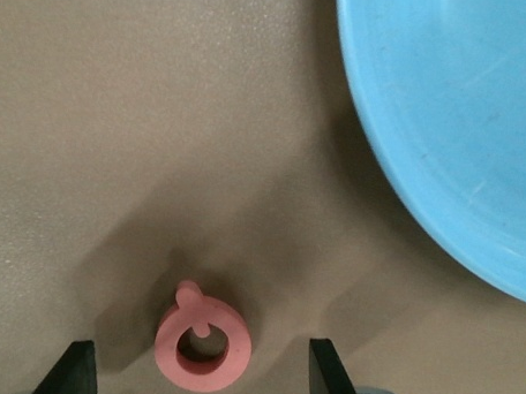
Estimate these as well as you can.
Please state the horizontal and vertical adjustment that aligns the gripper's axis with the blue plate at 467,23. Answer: 3.3 inches to the right and 4.5 inches up
